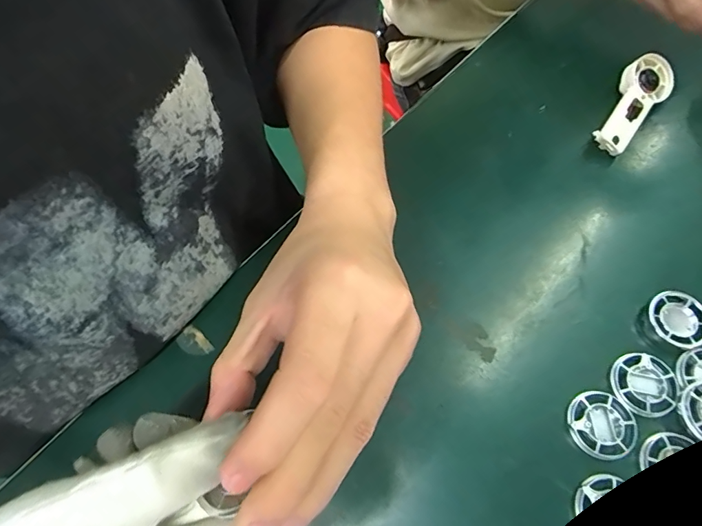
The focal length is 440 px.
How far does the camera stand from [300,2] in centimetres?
29.0

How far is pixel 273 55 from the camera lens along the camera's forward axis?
314 millimetres

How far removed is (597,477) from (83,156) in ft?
1.050

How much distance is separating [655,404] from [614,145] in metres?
0.198

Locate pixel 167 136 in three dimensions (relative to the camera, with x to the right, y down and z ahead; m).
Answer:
(-0.092, -0.063, 0.221)

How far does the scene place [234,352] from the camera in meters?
0.188

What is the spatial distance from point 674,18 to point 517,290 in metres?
0.263

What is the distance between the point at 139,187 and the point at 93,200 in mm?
24

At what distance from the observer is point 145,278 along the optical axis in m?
0.268

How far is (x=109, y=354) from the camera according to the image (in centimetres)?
27.0

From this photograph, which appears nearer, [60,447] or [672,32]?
[60,447]

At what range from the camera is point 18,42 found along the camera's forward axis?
15.5cm

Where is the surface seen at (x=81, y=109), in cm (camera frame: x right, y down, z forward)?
(-11.0, -6.2, 18.0)

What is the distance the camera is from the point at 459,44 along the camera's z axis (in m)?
0.590

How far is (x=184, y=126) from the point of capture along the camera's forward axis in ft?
0.744

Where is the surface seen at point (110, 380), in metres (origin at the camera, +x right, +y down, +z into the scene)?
(-0.154, 0.075, 0.283)

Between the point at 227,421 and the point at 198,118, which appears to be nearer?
the point at 227,421

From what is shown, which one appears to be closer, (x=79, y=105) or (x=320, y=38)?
(x=79, y=105)

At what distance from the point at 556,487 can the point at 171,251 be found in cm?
27.6

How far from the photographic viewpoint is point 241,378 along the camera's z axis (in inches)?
7.29

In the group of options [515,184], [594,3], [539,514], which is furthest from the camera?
[594,3]

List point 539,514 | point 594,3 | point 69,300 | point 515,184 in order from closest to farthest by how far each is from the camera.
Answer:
1. point 69,300
2. point 539,514
3. point 515,184
4. point 594,3

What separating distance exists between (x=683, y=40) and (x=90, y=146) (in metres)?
0.487
